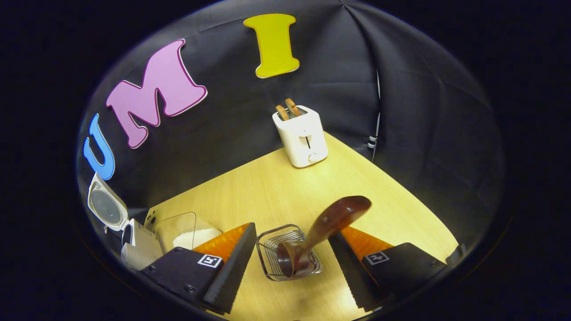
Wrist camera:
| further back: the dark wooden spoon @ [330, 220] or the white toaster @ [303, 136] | The white toaster |
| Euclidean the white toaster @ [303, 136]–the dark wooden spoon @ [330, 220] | 31.7 centimeters |
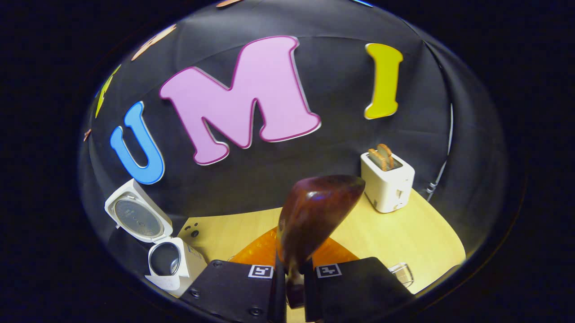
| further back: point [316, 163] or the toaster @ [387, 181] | Point [316, 163] |
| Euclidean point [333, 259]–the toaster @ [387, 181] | 36.5 centimeters |
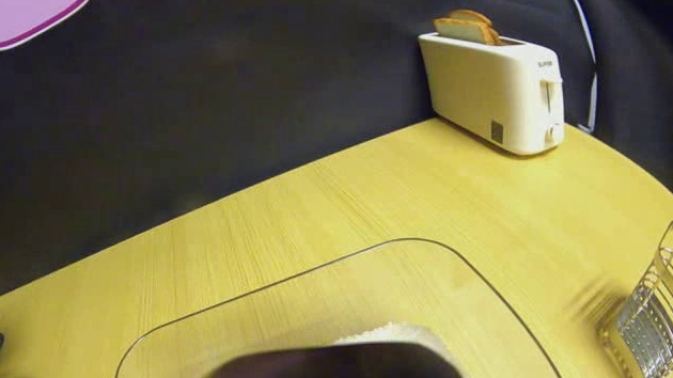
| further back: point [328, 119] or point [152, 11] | Point [328, 119] |
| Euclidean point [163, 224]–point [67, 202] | 15.7 centimeters |
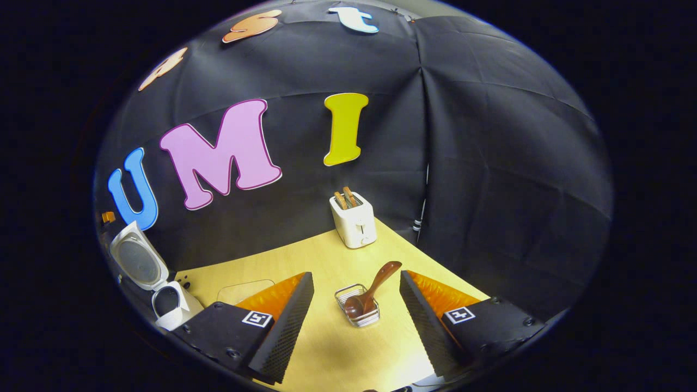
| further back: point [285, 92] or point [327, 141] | Point [327, 141] |
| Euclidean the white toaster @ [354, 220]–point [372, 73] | 60.0 centimeters |
